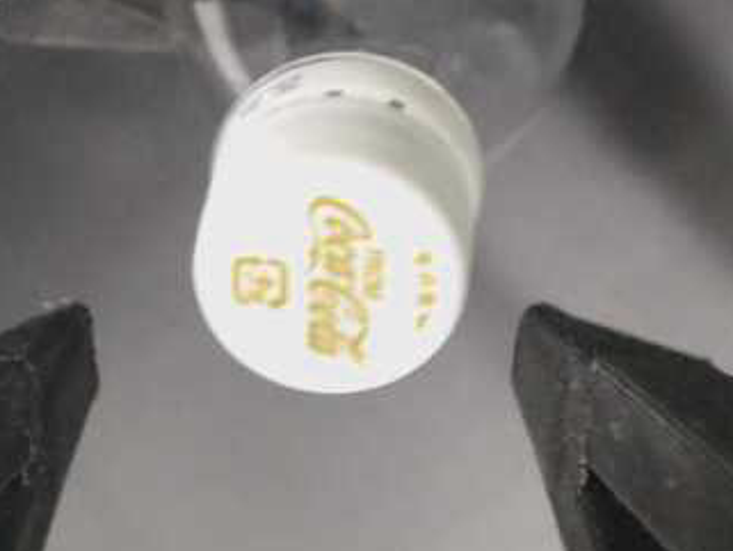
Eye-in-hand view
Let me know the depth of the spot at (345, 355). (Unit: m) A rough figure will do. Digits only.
0.17

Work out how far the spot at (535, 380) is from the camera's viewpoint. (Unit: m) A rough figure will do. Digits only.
0.15

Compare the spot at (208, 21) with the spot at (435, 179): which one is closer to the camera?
spot at (435, 179)

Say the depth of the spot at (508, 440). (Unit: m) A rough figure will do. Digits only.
0.42

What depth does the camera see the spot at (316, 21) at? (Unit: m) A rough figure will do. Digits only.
0.21

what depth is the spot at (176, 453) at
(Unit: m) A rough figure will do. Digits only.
0.44

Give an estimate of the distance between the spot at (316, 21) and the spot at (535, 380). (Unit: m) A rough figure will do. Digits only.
0.08

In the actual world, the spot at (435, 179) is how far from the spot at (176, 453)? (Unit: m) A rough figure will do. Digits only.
0.29

